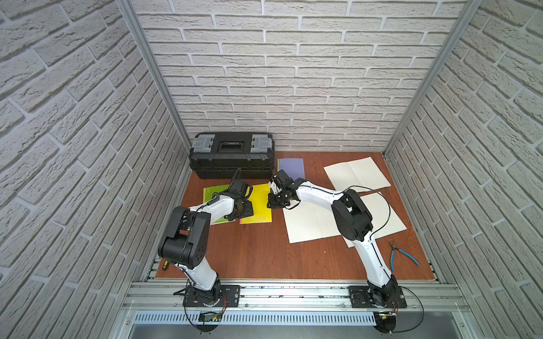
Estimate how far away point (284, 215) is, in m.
0.970
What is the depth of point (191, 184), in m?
1.092
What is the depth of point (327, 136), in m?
1.194
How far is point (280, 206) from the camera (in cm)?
90.3
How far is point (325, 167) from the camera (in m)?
1.161
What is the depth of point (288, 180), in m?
0.826
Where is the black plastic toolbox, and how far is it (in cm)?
(216, 155), 97.1 cm
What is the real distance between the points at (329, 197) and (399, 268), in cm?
49.7
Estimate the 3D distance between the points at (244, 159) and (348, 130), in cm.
61.7
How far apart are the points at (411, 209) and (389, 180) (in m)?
0.174
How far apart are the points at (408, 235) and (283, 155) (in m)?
0.736
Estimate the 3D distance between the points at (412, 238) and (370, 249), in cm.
43.2
